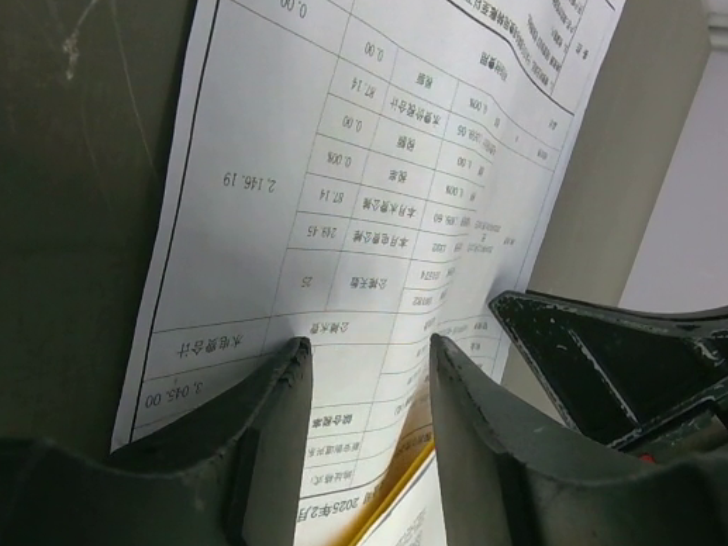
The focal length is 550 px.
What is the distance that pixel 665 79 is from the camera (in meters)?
0.42

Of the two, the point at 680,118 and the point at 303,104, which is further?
the point at 680,118

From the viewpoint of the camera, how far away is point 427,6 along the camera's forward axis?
0.14 metres

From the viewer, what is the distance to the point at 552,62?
0.22 metres

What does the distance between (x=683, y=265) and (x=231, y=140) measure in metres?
0.64

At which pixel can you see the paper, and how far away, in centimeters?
[385, 151], 15.0 centimeters

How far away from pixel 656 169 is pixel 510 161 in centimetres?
37.7

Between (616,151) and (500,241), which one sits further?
(616,151)

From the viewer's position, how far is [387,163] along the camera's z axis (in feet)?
0.50

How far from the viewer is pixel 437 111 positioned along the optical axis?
16.4 cm

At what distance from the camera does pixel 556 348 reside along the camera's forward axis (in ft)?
0.80

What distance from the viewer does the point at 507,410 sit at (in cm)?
9.2

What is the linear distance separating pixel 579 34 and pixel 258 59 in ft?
0.58

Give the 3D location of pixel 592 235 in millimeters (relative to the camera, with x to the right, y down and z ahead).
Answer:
(159, -26, 382)

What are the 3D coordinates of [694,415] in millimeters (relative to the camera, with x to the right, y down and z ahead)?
(129, 55, 211)

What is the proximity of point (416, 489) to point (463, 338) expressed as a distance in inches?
2.65

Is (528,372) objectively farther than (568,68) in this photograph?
Yes

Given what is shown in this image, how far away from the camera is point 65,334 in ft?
0.31
